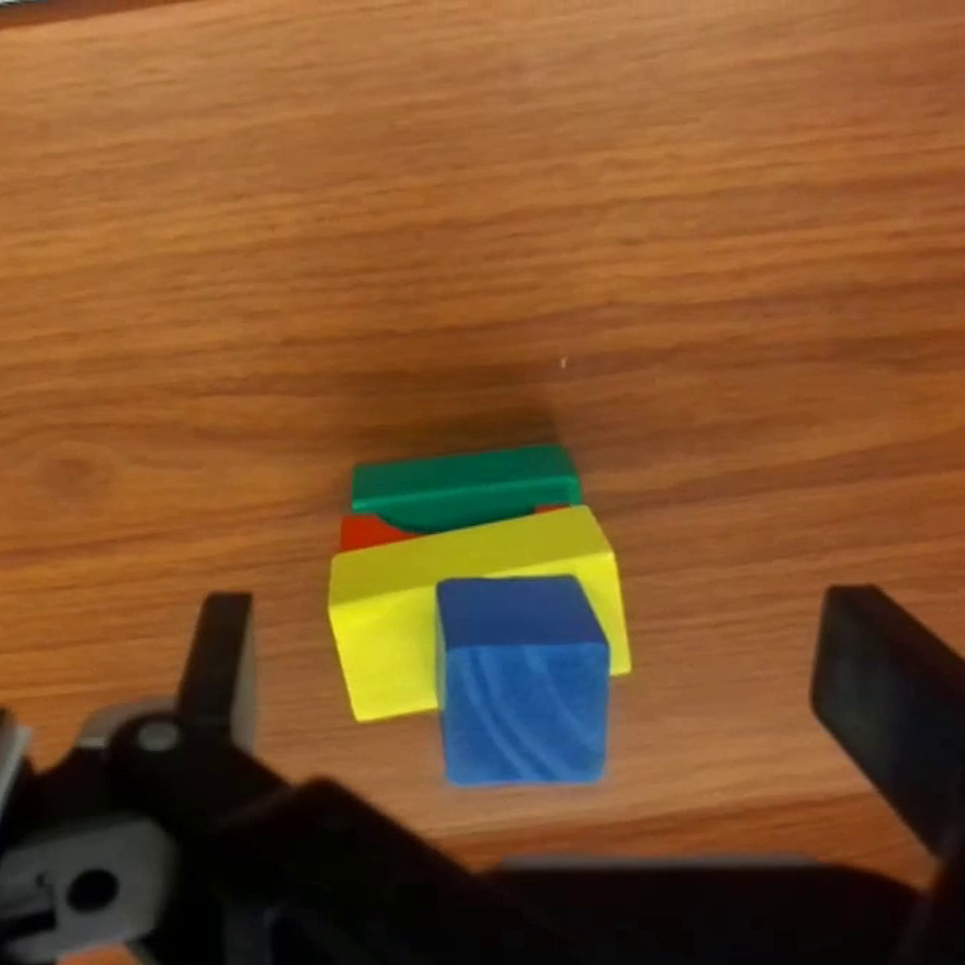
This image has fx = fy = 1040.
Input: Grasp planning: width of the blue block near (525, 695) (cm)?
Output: 2.8
